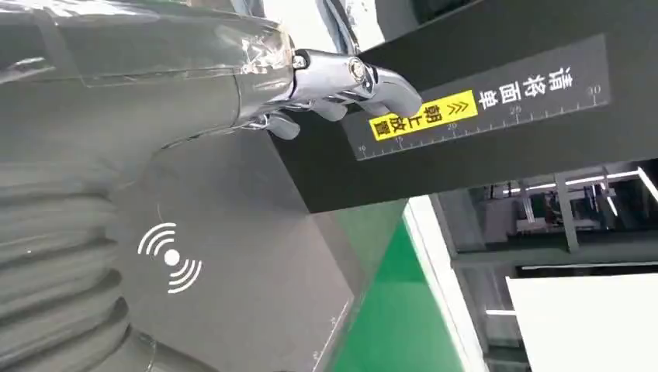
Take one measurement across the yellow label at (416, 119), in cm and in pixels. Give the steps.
Actual size ~ 8.6 cm
Edge pixels: (373, 132), (475, 102)
Apparent size = sqrt((475 - 373)**2 + (132 - 102)**2) = 106 px
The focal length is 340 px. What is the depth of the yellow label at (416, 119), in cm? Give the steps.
Depth = focal length * actual size / apparent size = 340 * 8.6 / 106 = 27.6 cm
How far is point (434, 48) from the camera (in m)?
0.245
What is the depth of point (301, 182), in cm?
36.7
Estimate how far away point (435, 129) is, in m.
0.274
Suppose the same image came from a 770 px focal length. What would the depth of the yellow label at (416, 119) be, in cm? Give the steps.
Depth = focal length * actual size / apparent size = 770 * 8.6 / 106 = 62.5 cm
